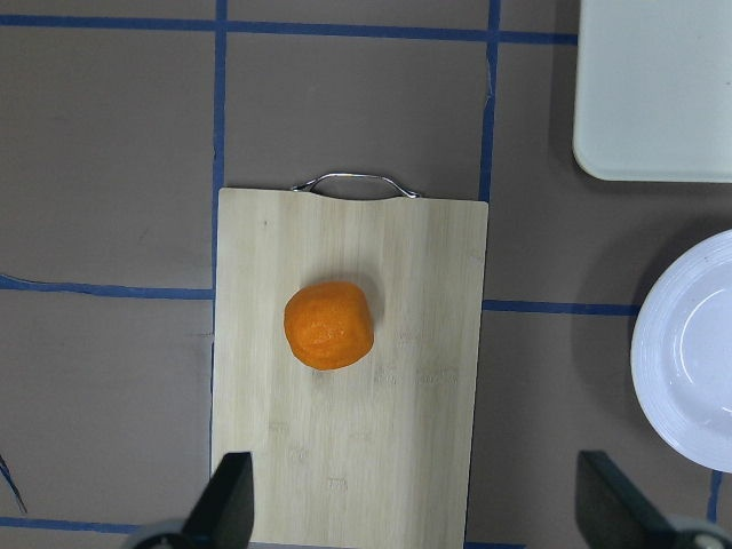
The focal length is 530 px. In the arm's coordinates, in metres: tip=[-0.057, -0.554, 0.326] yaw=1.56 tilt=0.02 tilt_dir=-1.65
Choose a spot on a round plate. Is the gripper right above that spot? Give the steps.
Round plate: at (682, 334)
Spot straight below the gripper: (390, 302)
Offset right in the image: about 0.268 m
Offset up in the image: about -0.033 m
Image right, in the arm's axes = (cos(yaw), sin(yaw)) = (cos(1.56), sin(1.56)) = (0.011, 1.000)
Image up, in the arm's axes = (-sin(yaw), cos(yaw)) = (-1.000, 0.011)
Move = offset right * image right + offset up * image up = 0.268 * (0.011, 1.000) + (-0.033) * (-1.000, 0.011) = (0.036, 0.268) m
Target = tip + move = (-0.057, -0.554) + (0.036, 0.268) = (-0.021, -0.286) m
Distance to move = sqrt(0.036^2 + 0.268^2) = 0.270 m
Lined up (within 0.02 m)? 0.270 >= 0.02, so no
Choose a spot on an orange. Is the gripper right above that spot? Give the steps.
Orange: at (328, 328)
Spot straight below the gripper: (390, 302)
Offset right in the image: about -0.050 m
Offset up in the image: about -0.012 m
Image right, in the arm's axes = (cos(yaw), sin(yaw)) = (cos(1.56), sin(1.56)) = (0.011, 1.000)
Image up, in the arm's axes = (-sin(yaw), cos(yaw)) = (-1.000, 0.011)
Move = offset right * image right + offset up * image up = -0.050 * (0.011, 1.000) + (-0.012) * (-1.000, 0.011) = (0.011, -0.050) m
Target = tip + move = (-0.057, -0.554) + (0.011, -0.050) = (-0.046, -0.604) m
Distance to move = sqrt(0.011^2 + (-0.050)^2) = 0.051 m
Lined up (within 0.02 m)? 0.051 >= 0.02, so no
